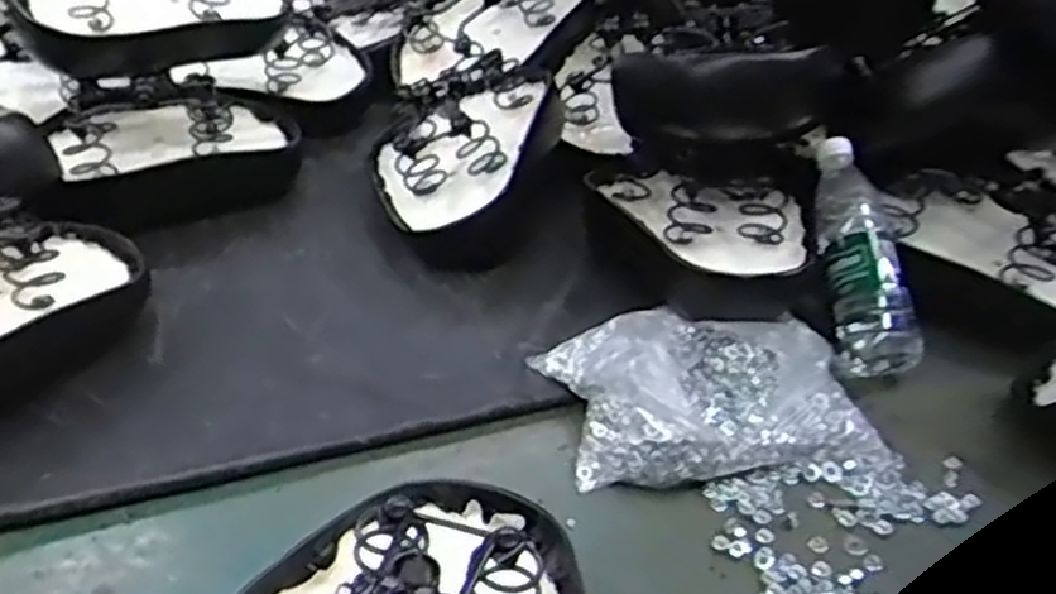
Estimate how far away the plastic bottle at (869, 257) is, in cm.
89.7
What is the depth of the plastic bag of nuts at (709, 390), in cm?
79.2
